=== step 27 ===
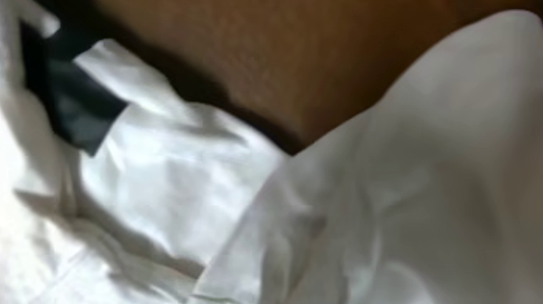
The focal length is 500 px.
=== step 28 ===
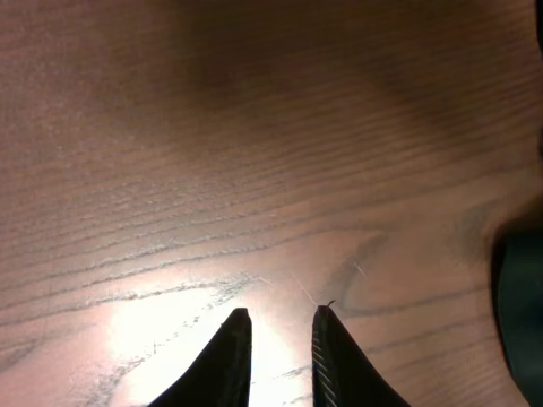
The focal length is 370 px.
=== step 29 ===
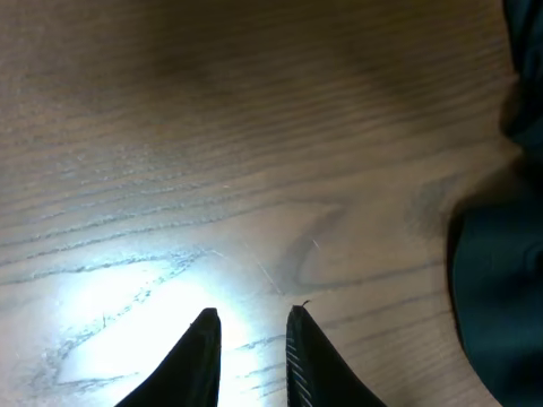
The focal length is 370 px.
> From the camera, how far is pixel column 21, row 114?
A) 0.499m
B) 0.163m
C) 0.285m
B
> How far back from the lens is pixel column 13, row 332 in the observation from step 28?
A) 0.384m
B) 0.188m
B
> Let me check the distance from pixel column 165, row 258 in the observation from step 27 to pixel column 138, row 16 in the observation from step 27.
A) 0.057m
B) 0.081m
B
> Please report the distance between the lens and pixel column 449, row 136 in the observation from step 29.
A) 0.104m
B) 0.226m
B
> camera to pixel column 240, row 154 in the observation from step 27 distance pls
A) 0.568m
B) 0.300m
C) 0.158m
C
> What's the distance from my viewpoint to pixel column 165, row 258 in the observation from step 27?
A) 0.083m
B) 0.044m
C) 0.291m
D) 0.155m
D
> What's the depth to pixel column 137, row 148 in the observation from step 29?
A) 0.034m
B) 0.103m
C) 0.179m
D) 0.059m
C
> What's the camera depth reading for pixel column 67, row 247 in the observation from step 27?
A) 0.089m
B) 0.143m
B
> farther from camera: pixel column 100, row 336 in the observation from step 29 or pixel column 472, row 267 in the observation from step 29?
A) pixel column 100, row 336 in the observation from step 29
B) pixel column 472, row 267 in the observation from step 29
B
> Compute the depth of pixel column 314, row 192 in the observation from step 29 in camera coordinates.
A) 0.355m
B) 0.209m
B
